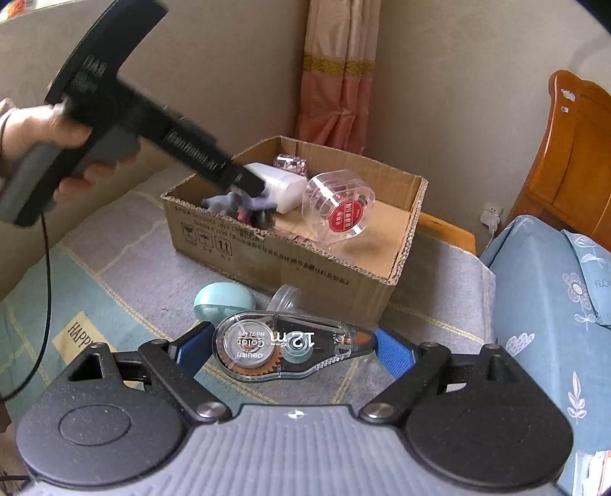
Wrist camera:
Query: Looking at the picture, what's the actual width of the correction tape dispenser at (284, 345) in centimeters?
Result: 3.2
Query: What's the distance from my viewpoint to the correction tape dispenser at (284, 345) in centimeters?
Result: 12.8
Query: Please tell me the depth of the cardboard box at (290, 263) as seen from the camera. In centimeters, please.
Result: 24.6
